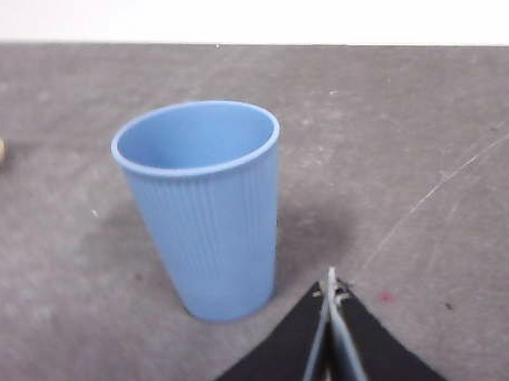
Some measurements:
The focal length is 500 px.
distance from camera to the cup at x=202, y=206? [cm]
23.1 centimetres
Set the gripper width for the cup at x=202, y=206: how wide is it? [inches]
2.8 inches
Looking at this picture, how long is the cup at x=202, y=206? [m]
0.123 metres
